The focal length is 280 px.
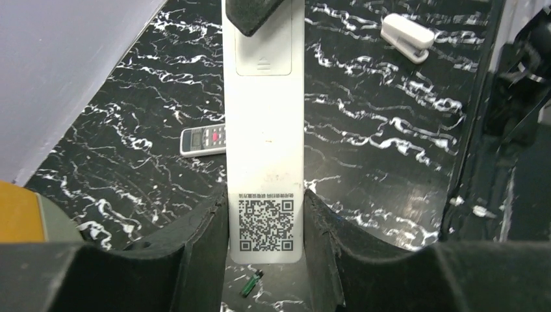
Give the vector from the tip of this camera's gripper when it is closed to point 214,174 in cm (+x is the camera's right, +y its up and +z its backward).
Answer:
(-9.5, -1.0, -33.8)

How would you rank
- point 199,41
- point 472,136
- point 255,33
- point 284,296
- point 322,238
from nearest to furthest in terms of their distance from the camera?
1. point 322,238
2. point 255,33
3. point 284,296
4. point 472,136
5. point 199,41

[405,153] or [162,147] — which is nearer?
[405,153]

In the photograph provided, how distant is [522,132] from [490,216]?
152 millimetres

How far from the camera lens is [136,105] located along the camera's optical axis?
576mm

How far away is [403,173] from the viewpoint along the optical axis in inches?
17.42

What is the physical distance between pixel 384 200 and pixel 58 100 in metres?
0.648

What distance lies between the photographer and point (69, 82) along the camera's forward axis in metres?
0.574

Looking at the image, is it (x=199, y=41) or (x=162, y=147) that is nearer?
(x=162, y=147)

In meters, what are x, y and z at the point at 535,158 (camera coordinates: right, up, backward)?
(0.402, 0.000, -0.422)

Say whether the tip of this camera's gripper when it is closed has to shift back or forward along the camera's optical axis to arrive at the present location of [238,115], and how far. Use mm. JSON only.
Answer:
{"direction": "back", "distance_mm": 27}

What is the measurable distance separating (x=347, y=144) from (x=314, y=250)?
0.397 meters

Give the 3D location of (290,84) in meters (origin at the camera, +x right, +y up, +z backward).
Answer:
(0.009, 0.032, -0.120)

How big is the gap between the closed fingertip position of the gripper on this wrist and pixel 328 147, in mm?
346

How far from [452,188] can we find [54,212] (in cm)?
60.4

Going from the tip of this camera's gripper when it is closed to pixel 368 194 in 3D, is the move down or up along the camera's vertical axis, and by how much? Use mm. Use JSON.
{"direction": "down", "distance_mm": 38}

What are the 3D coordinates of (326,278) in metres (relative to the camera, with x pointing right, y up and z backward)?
(0.016, -0.034, -0.078)

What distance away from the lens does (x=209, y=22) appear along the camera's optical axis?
64.8 centimetres

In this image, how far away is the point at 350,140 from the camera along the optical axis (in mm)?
478

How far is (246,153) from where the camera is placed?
12.5 cm

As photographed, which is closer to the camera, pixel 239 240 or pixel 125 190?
pixel 239 240

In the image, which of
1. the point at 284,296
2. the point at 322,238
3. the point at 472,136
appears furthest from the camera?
the point at 472,136

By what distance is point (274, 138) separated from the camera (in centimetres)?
12.4

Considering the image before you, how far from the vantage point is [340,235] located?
0.275ft

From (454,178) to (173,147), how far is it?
47.6 centimetres

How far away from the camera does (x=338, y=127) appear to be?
491 millimetres

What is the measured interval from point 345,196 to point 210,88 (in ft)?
1.109
